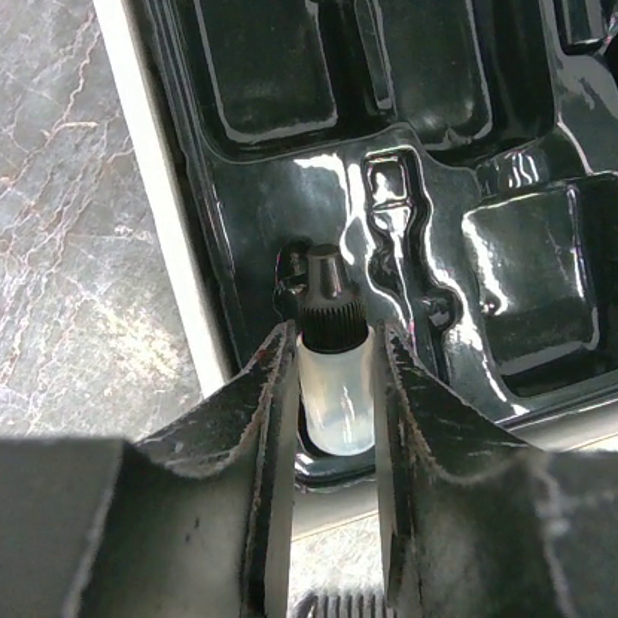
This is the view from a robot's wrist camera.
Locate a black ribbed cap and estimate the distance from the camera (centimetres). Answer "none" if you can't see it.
(334, 323), 14 cm
